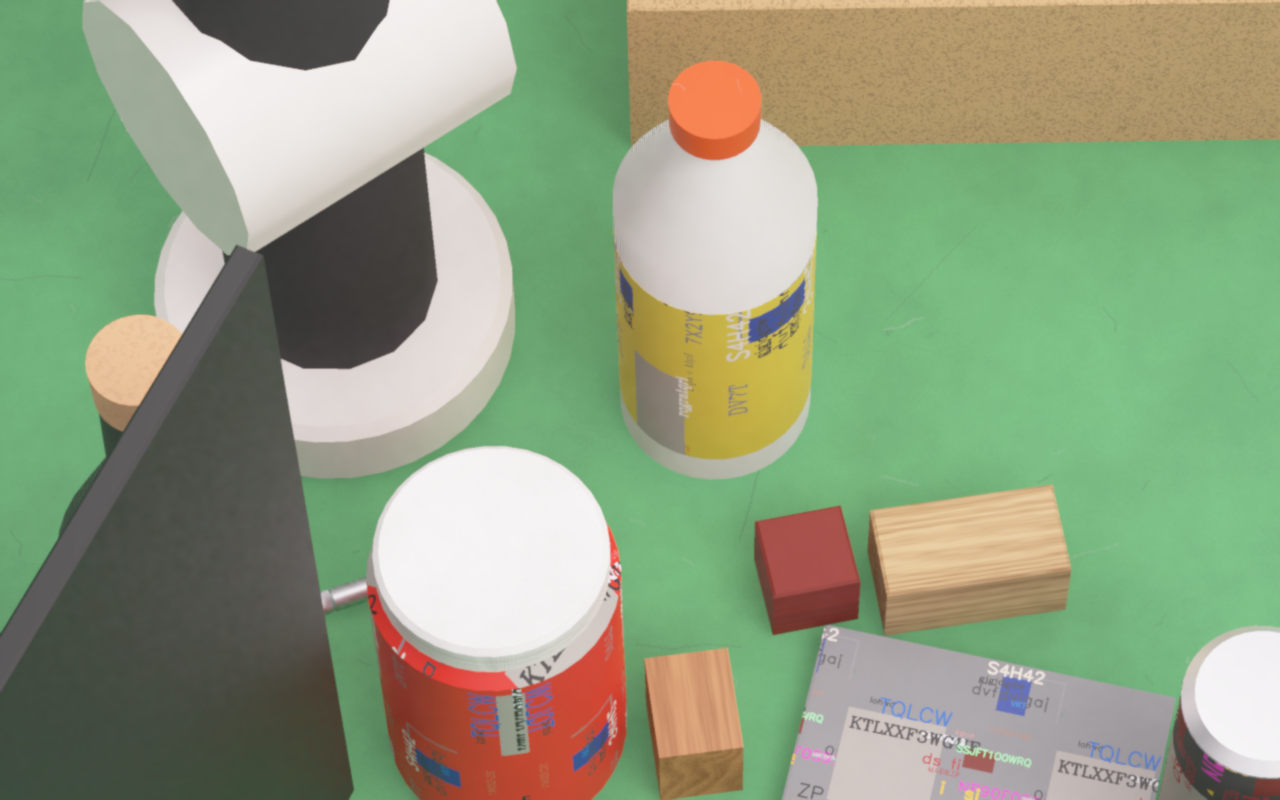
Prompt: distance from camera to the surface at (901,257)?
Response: About 5.4 feet

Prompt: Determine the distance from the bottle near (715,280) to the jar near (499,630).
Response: About 0.5 feet

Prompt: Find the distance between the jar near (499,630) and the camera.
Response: About 4.7 feet

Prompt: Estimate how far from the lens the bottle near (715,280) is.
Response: About 4.9 feet

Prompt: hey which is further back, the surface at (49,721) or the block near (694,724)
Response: The block near (694,724)

